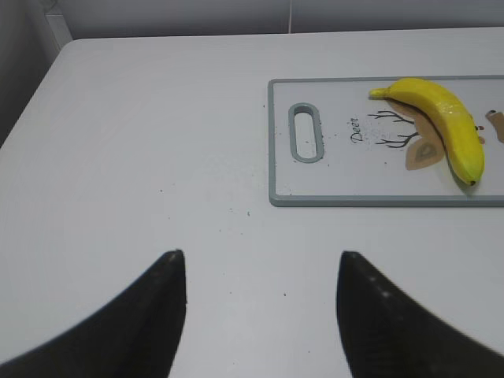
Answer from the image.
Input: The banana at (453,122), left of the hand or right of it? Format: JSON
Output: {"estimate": "right"}
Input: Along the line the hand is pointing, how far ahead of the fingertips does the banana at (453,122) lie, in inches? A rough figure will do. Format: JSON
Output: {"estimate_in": 14}
